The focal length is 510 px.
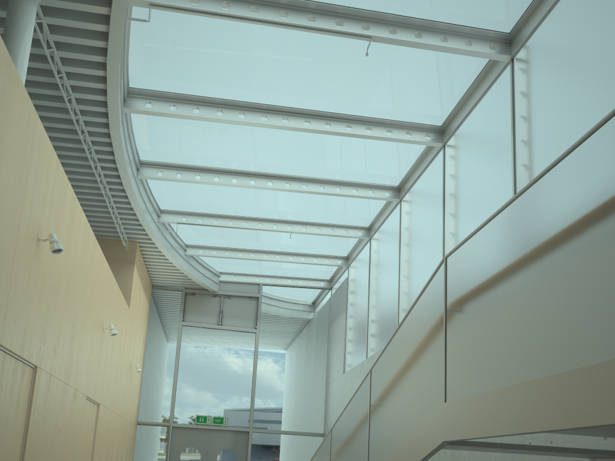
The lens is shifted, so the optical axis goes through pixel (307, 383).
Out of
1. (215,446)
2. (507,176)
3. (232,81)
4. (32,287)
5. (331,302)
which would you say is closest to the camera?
(32,287)

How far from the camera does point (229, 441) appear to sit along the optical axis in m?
13.0

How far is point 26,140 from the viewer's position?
423cm

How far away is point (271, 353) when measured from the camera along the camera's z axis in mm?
13491

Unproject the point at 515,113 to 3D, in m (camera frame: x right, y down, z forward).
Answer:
(2.31, -2.99, 5.66)

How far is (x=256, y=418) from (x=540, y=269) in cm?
1108

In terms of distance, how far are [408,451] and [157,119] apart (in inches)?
242

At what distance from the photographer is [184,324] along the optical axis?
13.1 metres

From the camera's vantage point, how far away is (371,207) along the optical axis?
32.4 ft

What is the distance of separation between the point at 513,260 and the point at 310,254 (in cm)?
991

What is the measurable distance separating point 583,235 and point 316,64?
5.26 m

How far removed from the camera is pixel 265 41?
580 centimetres

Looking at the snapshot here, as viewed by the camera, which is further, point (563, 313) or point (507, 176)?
point (507, 176)

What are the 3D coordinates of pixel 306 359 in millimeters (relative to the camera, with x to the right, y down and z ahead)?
(-24, -640, 13657)

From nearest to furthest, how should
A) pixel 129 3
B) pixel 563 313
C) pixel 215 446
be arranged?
pixel 563 313, pixel 129 3, pixel 215 446

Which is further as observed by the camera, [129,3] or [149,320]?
[149,320]

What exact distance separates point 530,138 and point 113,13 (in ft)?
14.1

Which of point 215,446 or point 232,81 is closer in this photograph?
point 232,81

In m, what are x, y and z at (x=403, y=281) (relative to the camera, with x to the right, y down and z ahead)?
(1.63, -1.73, 8.67)

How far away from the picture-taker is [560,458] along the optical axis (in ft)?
14.5

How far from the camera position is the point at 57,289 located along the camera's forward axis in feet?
17.7

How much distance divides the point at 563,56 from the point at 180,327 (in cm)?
1012

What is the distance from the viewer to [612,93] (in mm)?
4231
